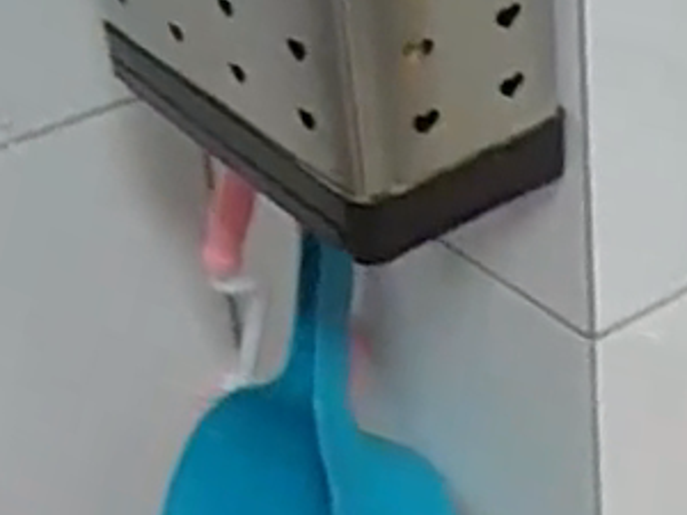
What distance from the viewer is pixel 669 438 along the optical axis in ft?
2.414

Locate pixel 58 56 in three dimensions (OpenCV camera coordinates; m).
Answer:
(-0.182, -0.129, 0.934)

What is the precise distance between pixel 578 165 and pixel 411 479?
0.207 metres

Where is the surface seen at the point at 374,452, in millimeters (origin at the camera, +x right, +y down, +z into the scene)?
(14, 86, 650)

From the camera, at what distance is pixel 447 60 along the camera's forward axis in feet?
1.495

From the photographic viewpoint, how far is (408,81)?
17.84 inches

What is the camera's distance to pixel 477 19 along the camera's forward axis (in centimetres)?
45.6

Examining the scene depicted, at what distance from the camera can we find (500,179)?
0.494 metres

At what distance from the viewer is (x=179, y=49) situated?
54.3cm

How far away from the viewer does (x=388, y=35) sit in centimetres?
44.3

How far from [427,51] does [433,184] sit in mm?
48

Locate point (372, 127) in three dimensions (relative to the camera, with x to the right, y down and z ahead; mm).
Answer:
(9, -41, 458)

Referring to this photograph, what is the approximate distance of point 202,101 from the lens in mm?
542

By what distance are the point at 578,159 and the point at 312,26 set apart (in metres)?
0.116

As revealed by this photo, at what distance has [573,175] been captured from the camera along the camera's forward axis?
513mm

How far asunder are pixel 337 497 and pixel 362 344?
0.358ft
